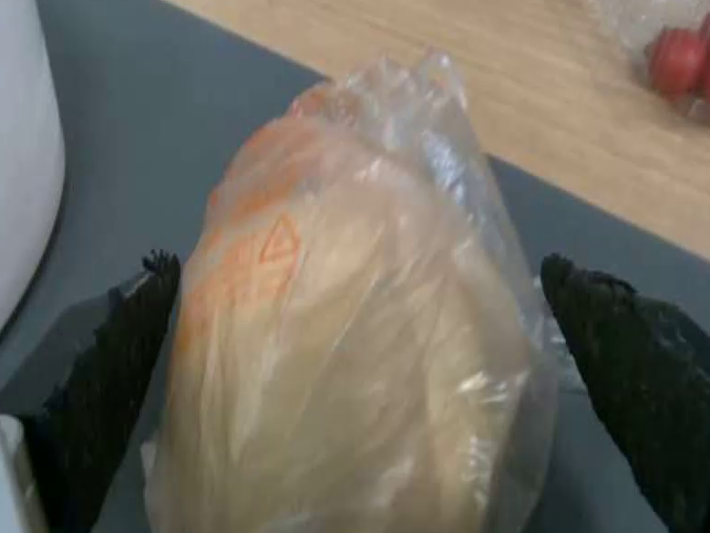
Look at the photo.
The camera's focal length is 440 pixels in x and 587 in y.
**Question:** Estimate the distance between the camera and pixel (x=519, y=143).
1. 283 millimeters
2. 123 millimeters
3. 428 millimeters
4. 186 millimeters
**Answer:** 4

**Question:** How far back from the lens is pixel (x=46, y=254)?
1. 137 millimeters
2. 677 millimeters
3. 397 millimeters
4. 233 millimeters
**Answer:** 1

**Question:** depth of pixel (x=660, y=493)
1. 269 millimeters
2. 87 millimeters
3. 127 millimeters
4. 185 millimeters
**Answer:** 2

